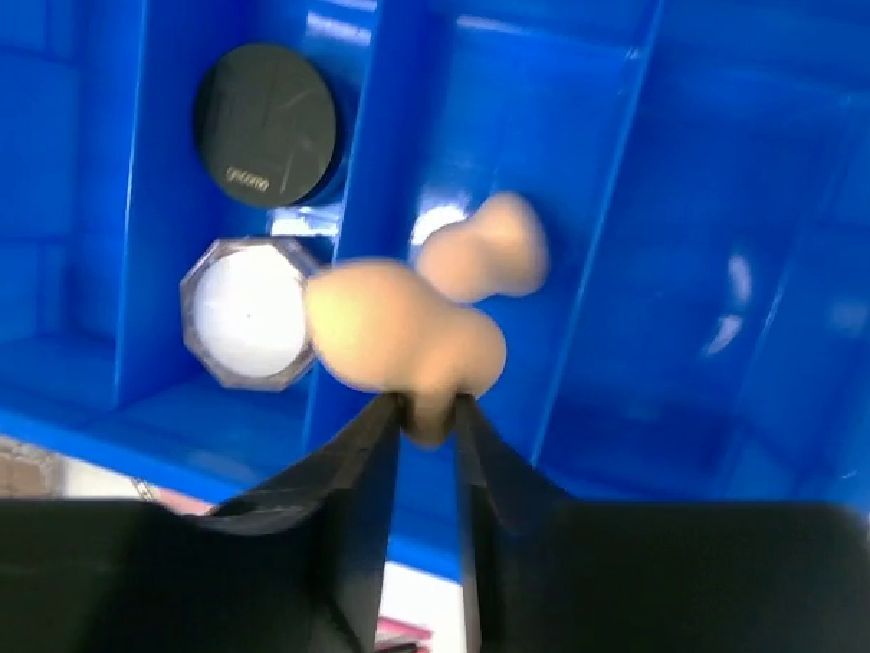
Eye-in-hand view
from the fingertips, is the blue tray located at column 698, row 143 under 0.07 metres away Nope.
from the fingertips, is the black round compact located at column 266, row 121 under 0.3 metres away Yep.
